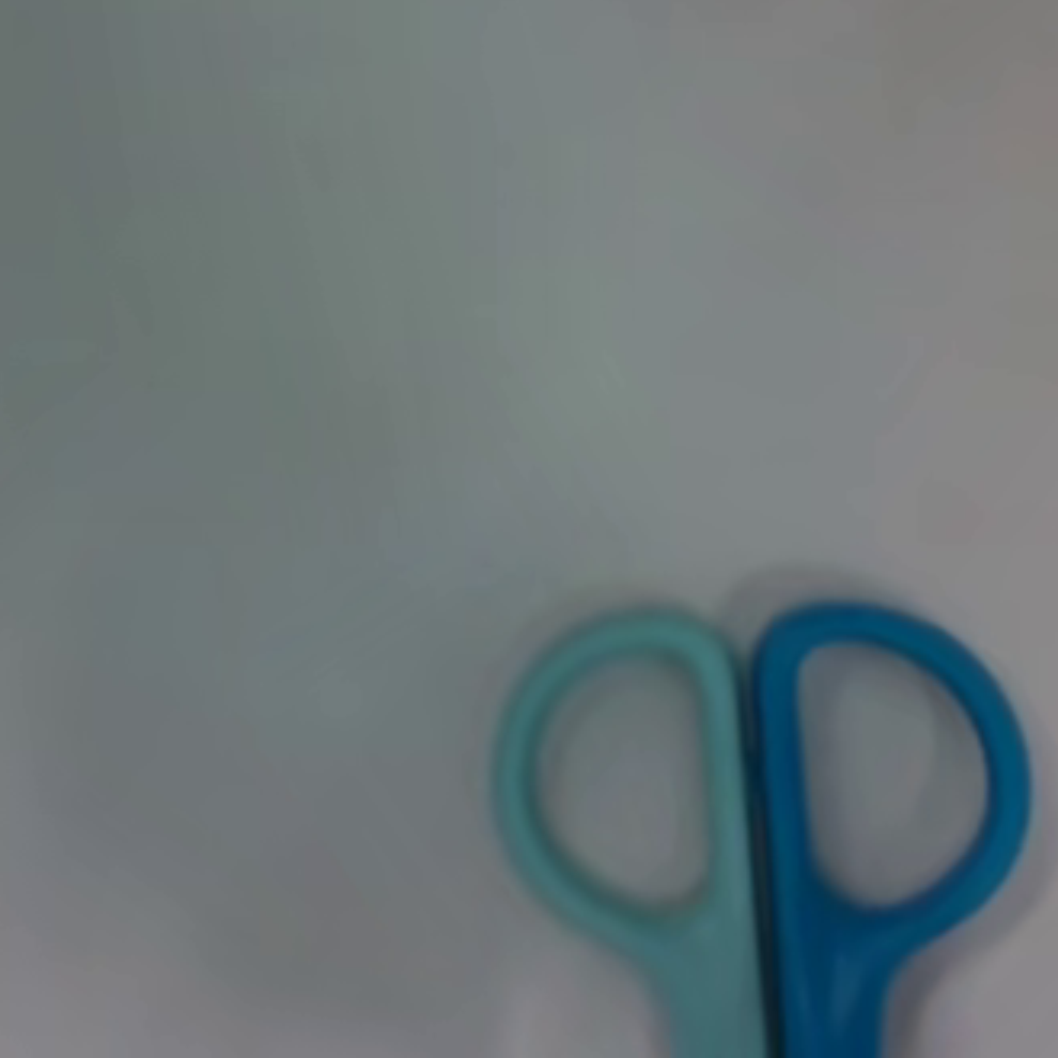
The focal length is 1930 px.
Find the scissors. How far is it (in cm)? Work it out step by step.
Location: (767, 963)
Edge pixels: (498, 830), (1027, 830)
Apparent size = 1027 - 498 = 529 px
True size: about 5.3 cm
Distance = focal length * true size / apparent size = 1930 * 5.3 / 529 = 19.3 cm
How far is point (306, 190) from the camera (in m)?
0.220
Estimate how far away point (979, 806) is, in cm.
20.1
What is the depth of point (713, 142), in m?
0.214
